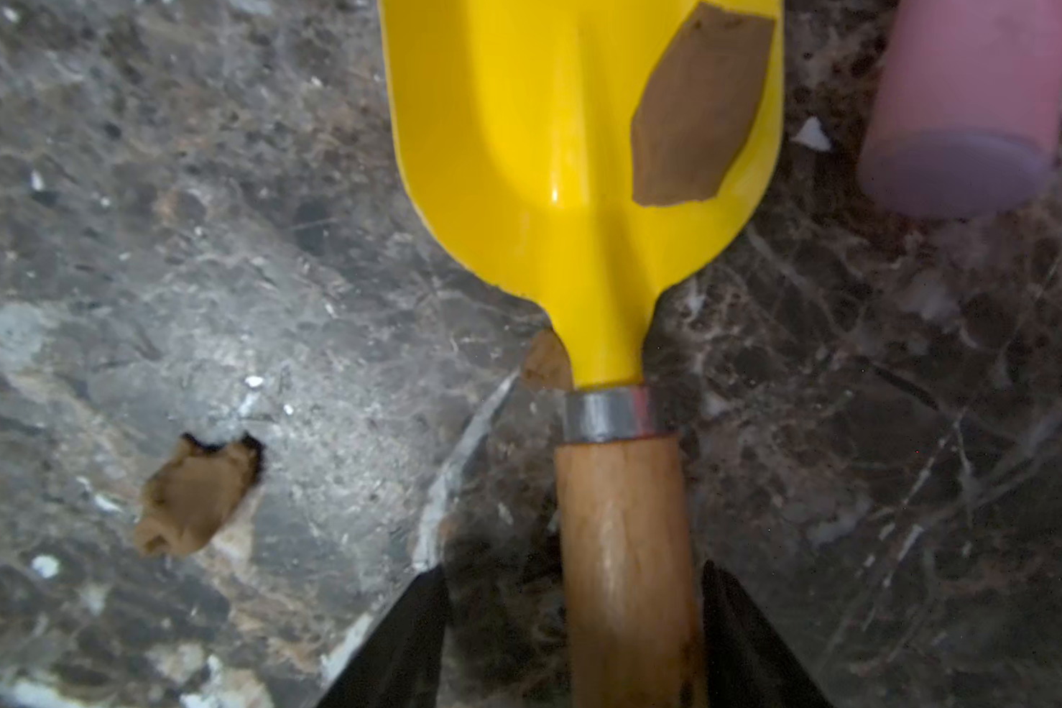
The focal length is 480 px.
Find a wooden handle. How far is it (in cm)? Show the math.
Position in the image: (621, 487)
Edges: (565, 596), (693, 584)
Apparent span = √((693 - 565)² + (596 - 584)²) = 129 px
Real span ≈ 2.1 cm
Distance = focal length × real span / apparent span = 480 × 2.1 / 129 = 7.8 cm
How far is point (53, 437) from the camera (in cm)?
9.4
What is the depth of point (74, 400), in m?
0.094
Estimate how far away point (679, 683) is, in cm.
7.6
